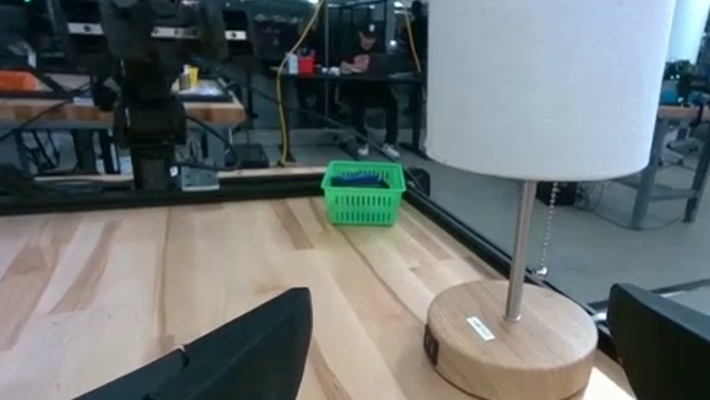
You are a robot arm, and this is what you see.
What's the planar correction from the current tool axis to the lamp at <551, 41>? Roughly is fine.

right 0.06 m; up 0.06 m

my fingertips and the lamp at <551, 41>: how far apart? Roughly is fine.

approx. 0.19 m

